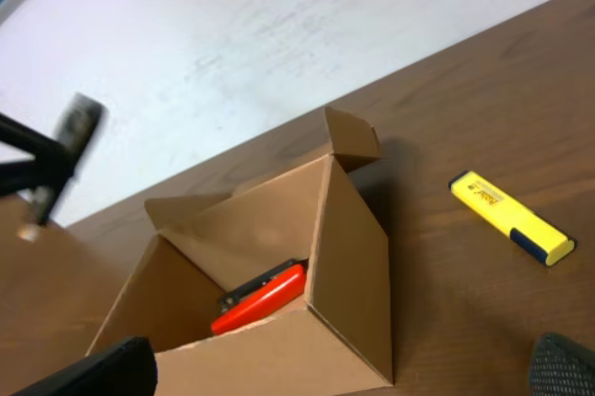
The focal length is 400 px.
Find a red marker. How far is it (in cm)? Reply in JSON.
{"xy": [285, 287], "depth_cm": 34.7}
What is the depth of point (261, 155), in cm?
63.1
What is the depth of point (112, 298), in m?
0.558
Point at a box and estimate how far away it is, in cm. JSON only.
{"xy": [309, 354], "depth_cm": 23.1}
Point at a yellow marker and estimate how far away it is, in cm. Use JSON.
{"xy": [534, 234], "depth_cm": 25.8}
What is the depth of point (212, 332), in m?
0.382
